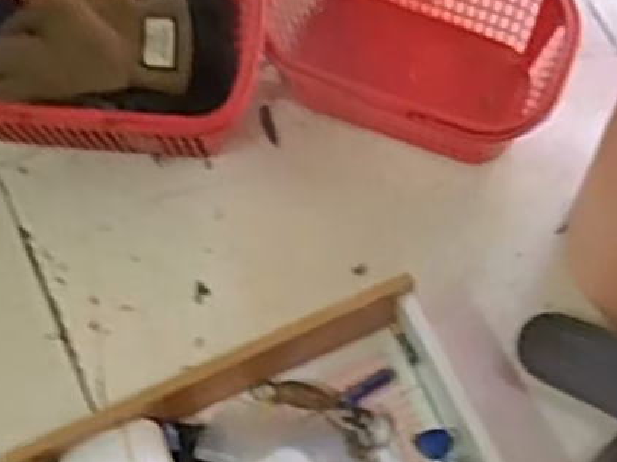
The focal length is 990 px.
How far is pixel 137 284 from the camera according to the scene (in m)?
0.924

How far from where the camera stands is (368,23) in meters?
1.024

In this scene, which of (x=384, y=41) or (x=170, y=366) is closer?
(x=170, y=366)

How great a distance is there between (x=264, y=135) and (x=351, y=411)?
29.3cm

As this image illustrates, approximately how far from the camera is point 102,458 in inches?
30.35

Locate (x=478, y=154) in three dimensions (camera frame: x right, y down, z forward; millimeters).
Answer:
(163, -72, 942)

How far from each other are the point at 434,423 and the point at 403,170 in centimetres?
25.1

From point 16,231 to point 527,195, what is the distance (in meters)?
0.480

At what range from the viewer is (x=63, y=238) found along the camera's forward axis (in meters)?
0.945

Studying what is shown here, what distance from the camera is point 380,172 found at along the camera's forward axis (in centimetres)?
94.5

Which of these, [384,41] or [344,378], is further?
[384,41]

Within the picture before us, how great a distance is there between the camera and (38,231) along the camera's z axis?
947mm

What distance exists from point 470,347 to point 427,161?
0.189 meters

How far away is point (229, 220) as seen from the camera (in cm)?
94.3

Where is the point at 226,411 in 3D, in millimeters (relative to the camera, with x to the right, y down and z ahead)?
(-69, 155, 837)

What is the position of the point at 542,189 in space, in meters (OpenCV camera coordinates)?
(0.225, -0.039, 0.938)

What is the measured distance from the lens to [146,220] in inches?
37.34

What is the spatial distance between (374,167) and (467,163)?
0.089 m

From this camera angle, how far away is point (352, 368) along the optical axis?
0.854m

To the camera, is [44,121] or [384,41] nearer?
[44,121]

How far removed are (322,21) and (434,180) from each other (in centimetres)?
22.2
